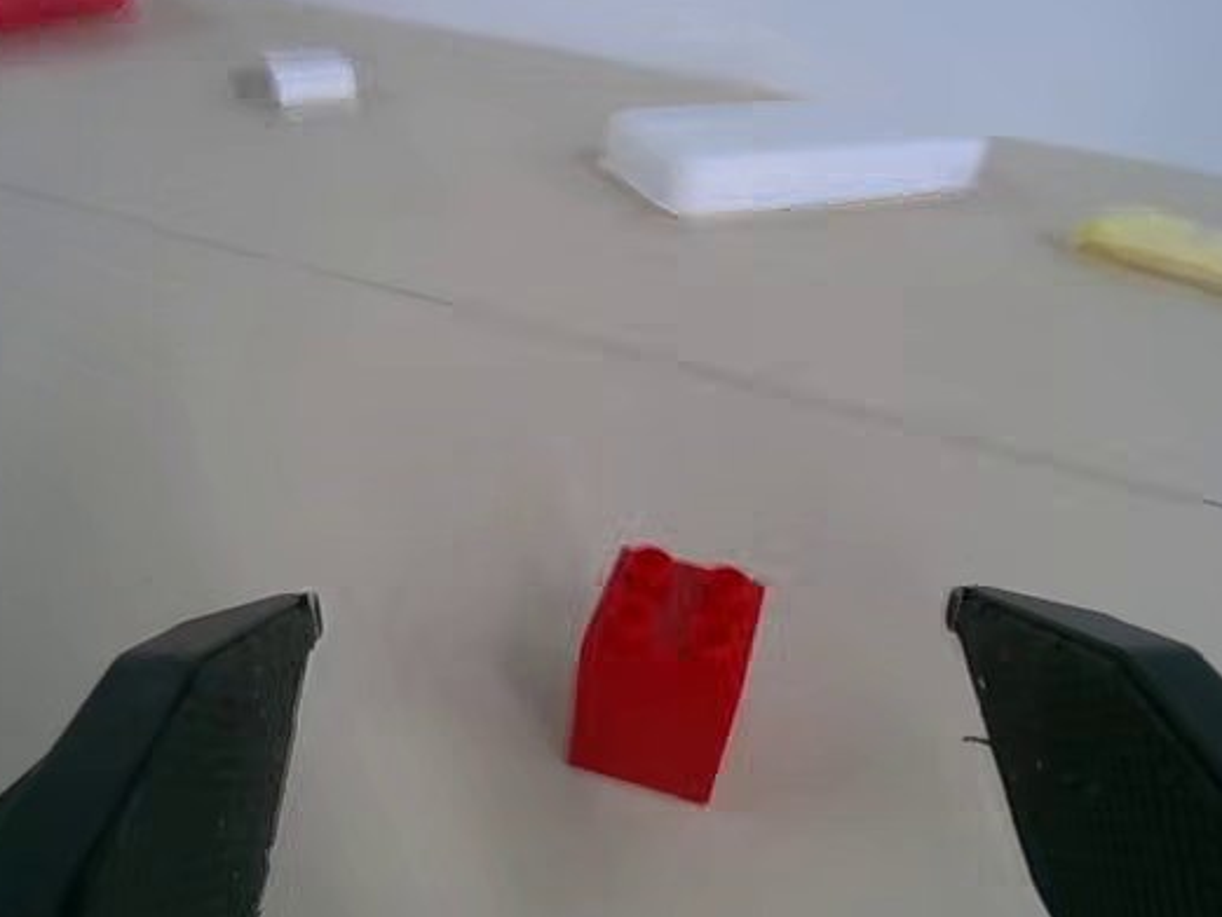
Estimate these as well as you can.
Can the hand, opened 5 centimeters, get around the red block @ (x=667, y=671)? yes
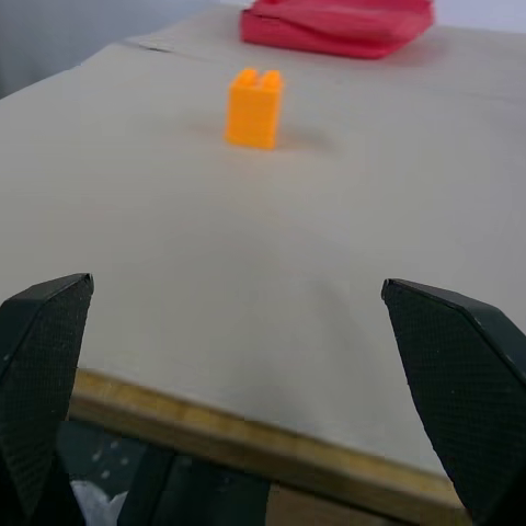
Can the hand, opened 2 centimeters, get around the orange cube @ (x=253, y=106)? no
